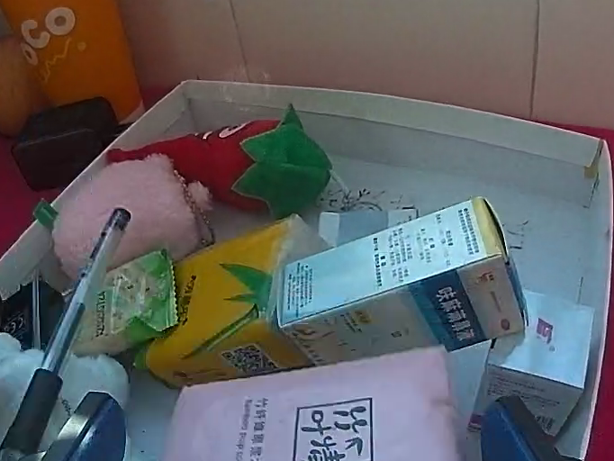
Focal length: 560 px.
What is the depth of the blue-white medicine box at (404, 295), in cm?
16.1
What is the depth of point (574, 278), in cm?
23.2
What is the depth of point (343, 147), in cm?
30.9
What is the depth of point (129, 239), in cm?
24.7
